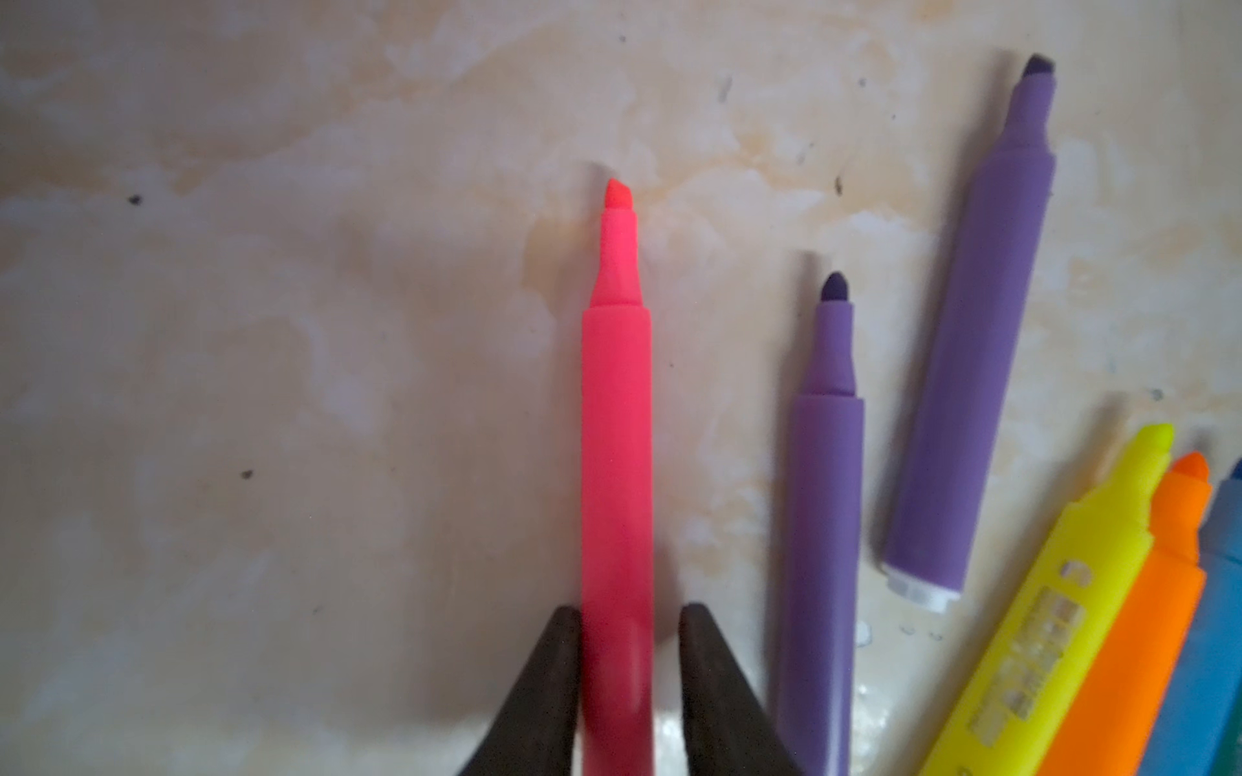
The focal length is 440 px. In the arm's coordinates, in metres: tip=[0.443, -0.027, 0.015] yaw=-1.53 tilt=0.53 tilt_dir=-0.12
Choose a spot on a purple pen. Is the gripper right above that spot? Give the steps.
Purple pen: at (929, 542)
Going straight down, the gripper lands at: (628, 630)
Gap right in the picture ≈ 0.066 m
Gap up in the picture ≈ 0.018 m
Picture right, in the arm's axes = (cos(yaw), sin(yaw)) = (cos(-1.53), sin(-1.53)) = (0.041, -0.999)
Picture up, in the arm's axes = (-sin(yaw), cos(yaw)) = (0.999, 0.041)
Move = gap right × picture right + gap up × picture up = 0.066 × (0.041, -0.999) + 0.018 × (0.999, 0.041) = (0.021, -0.065) m
Target = tip + move = (0.443, -0.027) + (0.021, -0.065) = (0.464, -0.092) m
Distance to move = √(0.021² + (-0.065)²) = 0.068 m
Lined up (within 0.02 m)? 0.068 ≥ 0.02, so no
